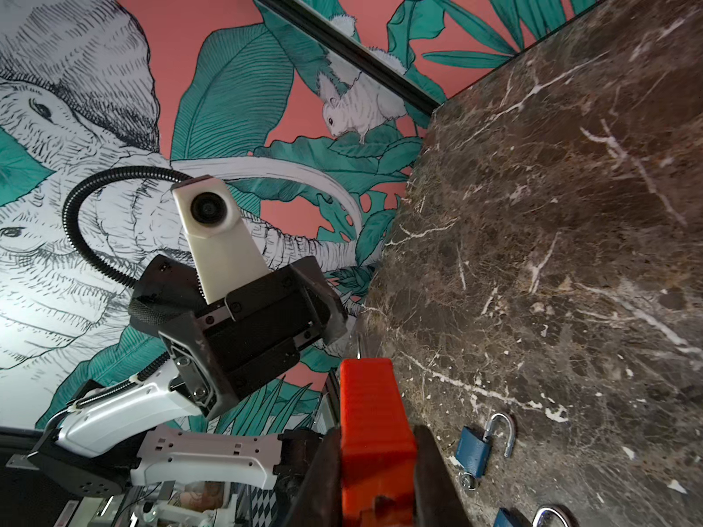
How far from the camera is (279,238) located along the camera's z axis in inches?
29.65

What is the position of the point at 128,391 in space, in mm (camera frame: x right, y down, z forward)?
(-251, 136, 351)

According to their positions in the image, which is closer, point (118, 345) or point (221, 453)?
point (221, 453)

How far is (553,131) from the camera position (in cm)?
36.8

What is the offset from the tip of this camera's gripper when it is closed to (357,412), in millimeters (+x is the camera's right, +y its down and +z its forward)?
(-4, -12, -5)

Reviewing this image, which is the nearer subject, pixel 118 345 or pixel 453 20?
pixel 453 20

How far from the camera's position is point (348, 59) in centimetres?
73.9

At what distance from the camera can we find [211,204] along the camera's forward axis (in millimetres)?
215

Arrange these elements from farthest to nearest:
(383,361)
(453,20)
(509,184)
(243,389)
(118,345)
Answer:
1. (118,345)
2. (453,20)
3. (509,184)
4. (243,389)
5. (383,361)

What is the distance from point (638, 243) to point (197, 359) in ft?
1.127

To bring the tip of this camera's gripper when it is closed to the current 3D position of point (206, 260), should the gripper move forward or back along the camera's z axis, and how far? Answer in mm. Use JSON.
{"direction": "forward", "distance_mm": 125}

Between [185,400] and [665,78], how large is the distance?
0.567m

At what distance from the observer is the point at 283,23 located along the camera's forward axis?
2.312 feet

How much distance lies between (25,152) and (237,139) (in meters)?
0.370

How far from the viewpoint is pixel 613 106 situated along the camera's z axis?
30.2 centimetres

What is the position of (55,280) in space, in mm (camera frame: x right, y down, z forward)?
(-600, 34, 651)

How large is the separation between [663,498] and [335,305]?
0.248m

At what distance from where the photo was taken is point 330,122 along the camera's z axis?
754 mm

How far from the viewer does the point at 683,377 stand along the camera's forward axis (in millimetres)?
185

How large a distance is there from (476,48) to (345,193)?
40.1 centimetres

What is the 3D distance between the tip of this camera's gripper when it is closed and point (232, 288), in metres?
0.168

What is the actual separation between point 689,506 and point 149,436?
1.897ft

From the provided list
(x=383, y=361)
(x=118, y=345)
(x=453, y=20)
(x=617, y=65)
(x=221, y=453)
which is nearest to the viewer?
(x=383, y=361)

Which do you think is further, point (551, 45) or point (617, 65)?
point (551, 45)

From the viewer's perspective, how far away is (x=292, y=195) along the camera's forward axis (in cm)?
74.9

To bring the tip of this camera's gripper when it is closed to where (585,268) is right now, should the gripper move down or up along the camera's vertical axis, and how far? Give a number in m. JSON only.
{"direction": "up", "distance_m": 0.048}

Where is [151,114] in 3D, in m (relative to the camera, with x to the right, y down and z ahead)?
(-0.410, -0.288, 0.658)
